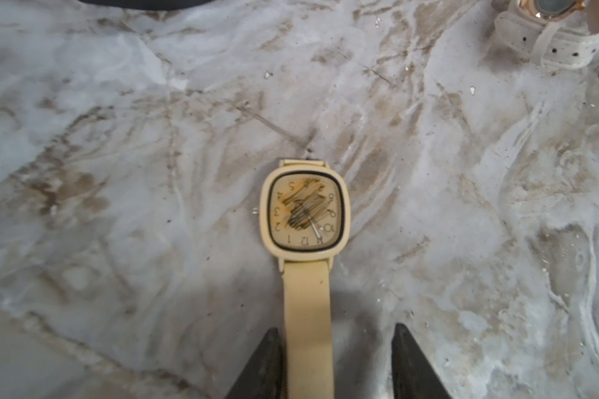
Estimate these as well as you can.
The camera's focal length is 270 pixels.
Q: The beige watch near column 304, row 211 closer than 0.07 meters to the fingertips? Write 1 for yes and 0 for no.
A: 1
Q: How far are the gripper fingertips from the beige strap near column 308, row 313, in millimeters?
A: 17 millimeters
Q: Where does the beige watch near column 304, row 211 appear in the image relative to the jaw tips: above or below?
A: above
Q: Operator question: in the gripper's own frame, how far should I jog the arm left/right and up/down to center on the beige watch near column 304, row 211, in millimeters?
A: left 10 millimeters, up 36 millimeters
